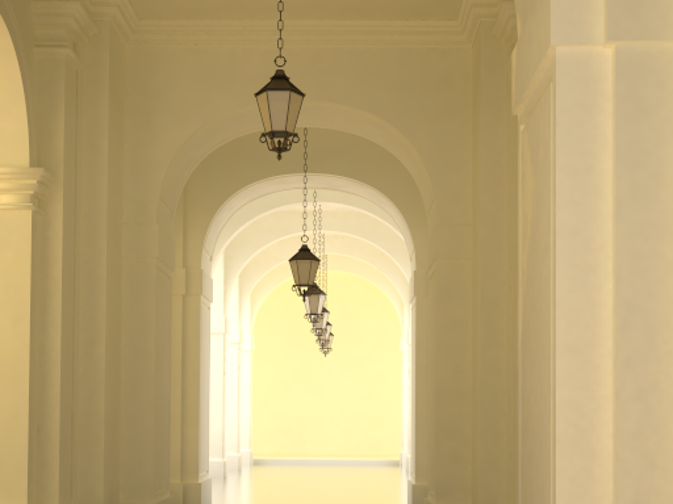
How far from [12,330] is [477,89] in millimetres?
6274

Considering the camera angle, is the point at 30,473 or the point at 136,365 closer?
the point at 30,473

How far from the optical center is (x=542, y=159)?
22.2 ft

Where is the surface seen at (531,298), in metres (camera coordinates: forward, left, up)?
(7.03, -1.19, -0.29)

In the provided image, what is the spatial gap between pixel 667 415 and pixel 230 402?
26429 millimetres

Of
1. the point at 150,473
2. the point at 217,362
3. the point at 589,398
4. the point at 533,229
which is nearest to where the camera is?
the point at 589,398

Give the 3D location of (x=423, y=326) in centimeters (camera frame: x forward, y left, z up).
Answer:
(1920, -146, -125)

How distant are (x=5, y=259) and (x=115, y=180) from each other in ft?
7.09

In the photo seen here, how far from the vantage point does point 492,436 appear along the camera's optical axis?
1350 cm

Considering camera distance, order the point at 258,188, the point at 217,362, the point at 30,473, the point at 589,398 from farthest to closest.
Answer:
the point at 217,362
the point at 258,188
the point at 30,473
the point at 589,398

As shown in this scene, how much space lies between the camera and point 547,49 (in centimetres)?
646

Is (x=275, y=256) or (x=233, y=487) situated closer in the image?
(x=233, y=487)

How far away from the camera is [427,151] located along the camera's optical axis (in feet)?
49.2

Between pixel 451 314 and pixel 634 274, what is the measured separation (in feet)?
28.3

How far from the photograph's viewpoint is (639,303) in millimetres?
6099

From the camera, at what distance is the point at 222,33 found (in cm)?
1516

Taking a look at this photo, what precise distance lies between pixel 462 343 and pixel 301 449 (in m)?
26.9

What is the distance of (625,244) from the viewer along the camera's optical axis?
242 inches

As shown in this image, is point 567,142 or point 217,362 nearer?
point 567,142

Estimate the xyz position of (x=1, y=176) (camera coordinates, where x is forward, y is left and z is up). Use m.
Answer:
(12.73, 3.66, 0.81)

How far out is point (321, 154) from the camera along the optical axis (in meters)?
19.6

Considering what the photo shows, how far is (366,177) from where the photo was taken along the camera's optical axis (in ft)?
64.2

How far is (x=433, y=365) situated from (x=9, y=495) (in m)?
5.69
